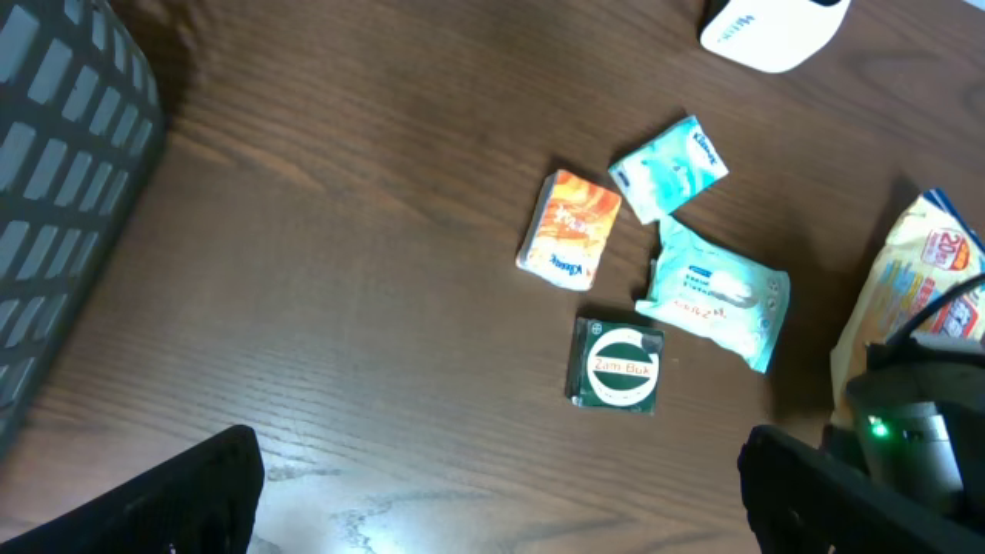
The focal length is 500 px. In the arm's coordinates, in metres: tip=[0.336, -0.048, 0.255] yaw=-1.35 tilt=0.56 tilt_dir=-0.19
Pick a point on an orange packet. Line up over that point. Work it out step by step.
Orange packet: pixel (559, 256)
Spot straight below the gripper: (402, 345)
Error right in the image ~ 0.104 m
Error up in the image ~ 0.063 m
Image right, in the arm's axes = (cos(yaw), sin(yaw)) = (cos(-1.35), sin(-1.35)) = (0.219, -0.976)
Image up, in the arm's axes = (-sin(yaw), cos(yaw)) = (0.976, 0.219)
Move = error right * image right + error up * image up = 0.104 * (0.219, -0.976) + 0.063 * (0.976, 0.219) = (0.084, -0.088) m
Goal = tip + move = (0.336, -0.048) + (0.084, -0.088) = (0.420, -0.136) m
Distance to move = sqrt(0.084**2 + (-0.088)**2) = 0.122 m
Lined up before moving (within 0.02 m)? 0.122 >= 0.02, so no
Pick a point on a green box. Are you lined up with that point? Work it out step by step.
Green box: pixel (617, 348)
Spot straight below the gripper: (402, 345)
Error right in the image ~ 0.150 m
Error up in the image ~ -0.002 m
Image right, in the arm's axes = (cos(yaw), sin(yaw)) = (cos(-1.35), sin(-1.35)) = (0.219, -0.976)
Image up, in the arm's axes = (-sin(yaw), cos(yaw)) = (0.976, 0.219)
Move = error right * image right + error up * image up = 0.150 * (0.219, -0.976) + (-0.002) * (0.976, 0.219) = (0.031, -0.147) m
Goal = tip + move = (0.336, -0.048) + (0.031, -0.147) = (0.367, -0.195) m
Distance to move = sqrt(0.031**2 + (-0.147)**2) = 0.150 m
Lined up (within 0.02 m)? 0.150 >= 0.02, so no
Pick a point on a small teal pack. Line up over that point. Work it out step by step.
Small teal pack: pixel (662, 176)
Spot straight below the gripper: (402, 345)
Error right in the image ~ 0.184 m
Error up in the image ~ 0.124 m
Image right, in the arm's axes = (cos(yaw), sin(yaw)) = (cos(-1.35), sin(-1.35)) = (0.219, -0.976)
Image up, in the arm's axes = (-sin(yaw), cos(yaw)) = (0.976, 0.219)
Move = error right * image right + error up * image up = 0.184 * (0.219, -0.976) + 0.124 * (0.976, 0.219) = (0.161, -0.152) m
Goal = tip + move = (0.336, -0.048) + (0.161, -0.152) = (0.497, -0.200) m
Distance to move = sqrt(0.161**2 + (-0.152)**2) = 0.221 m
Lined up before moving (within 0.02 m)? 0.221 >= 0.02, so no
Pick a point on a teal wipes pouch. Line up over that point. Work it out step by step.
Teal wipes pouch: pixel (719, 294)
Spot straight below the gripper: (402, 345)
Error right in the image ~ 0.228 m
Error up in the image ~ 0.037 m
Image right, in the arm's axes = (cos(yaw), sin(yaw)) = (cos(-1.35), sin(-1.35)) = (0.219, -0.976)
Image up, in the arm's axes = (-sin(yaw), cos(yaw)) = (0.976, 0.219)
Move = error right * image right + error up * image up = 0.228 * (0.219, -0.976) + 0.037 * (0.976, 0.219) = (0.086, -0.214) m
Goal = tip + move = (0.336, -0.048) + (0.086, -0.214) = (0.422, -0.262) m
Distance to move = sqrt(0.086**2 + (-0.214)**2) = 0.231 m
Lined up before moving (within 0.02 m)? 0.231 >= 0.02, so no
